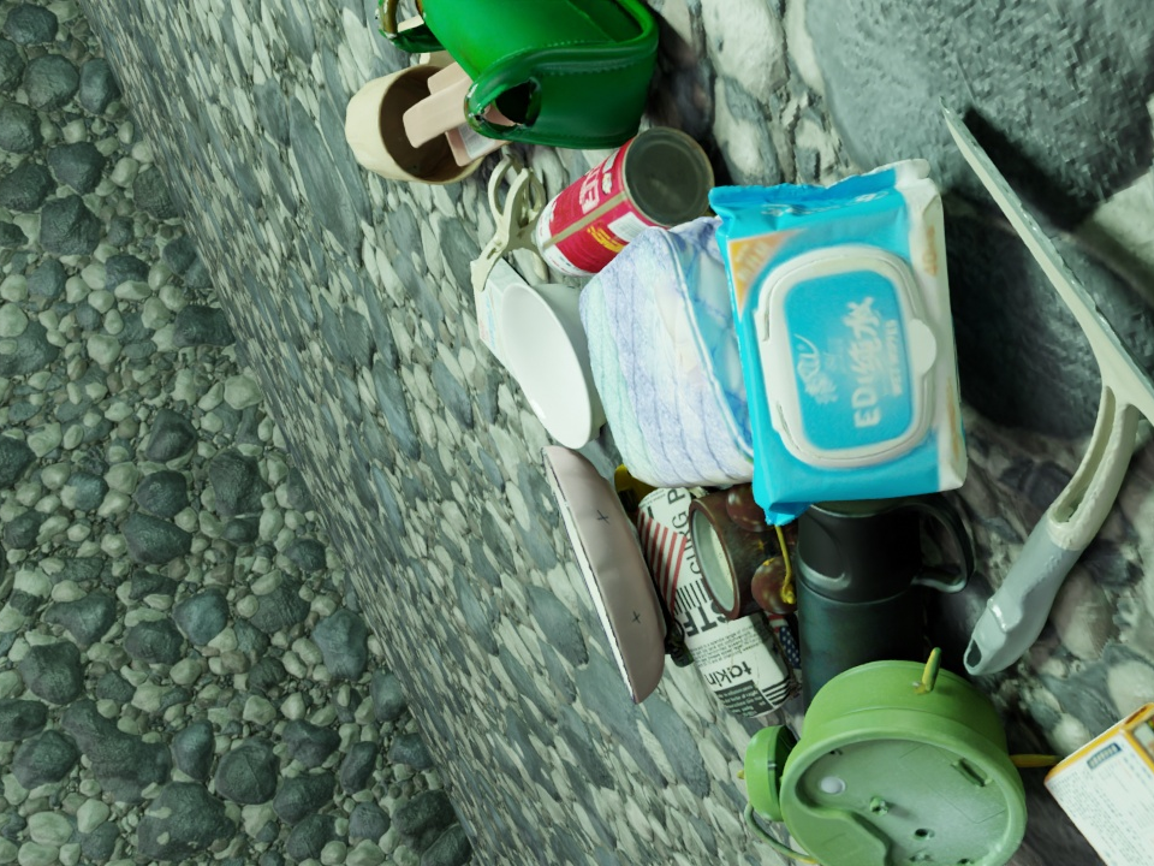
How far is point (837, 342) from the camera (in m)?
0.419
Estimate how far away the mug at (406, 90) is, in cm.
82.1
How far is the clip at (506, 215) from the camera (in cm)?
79.6
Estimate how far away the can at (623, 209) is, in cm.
61.8
